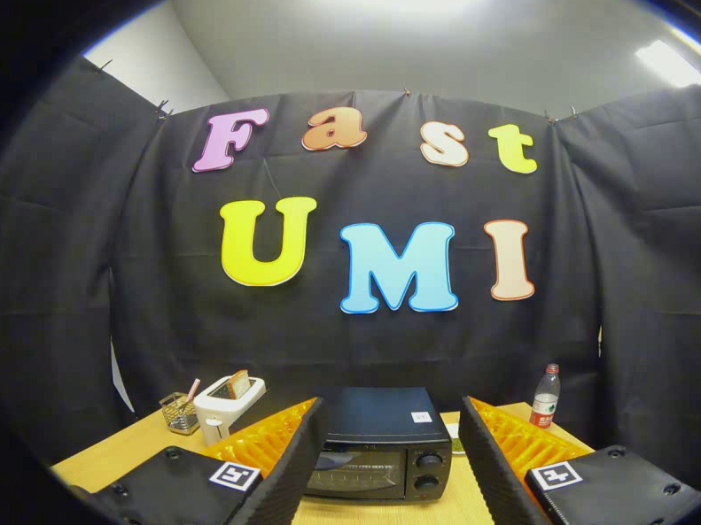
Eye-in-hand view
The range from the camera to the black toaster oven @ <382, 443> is 0.321m.
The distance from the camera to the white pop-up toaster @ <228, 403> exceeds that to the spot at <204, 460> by 0.419m.
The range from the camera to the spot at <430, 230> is 0.913m.
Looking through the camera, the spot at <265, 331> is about 0.871m away.
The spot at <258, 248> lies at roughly 0.934m from the camera.
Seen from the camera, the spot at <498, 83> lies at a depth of 1.170m.
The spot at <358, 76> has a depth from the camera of 1.282m.
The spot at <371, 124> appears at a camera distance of 1.017m.
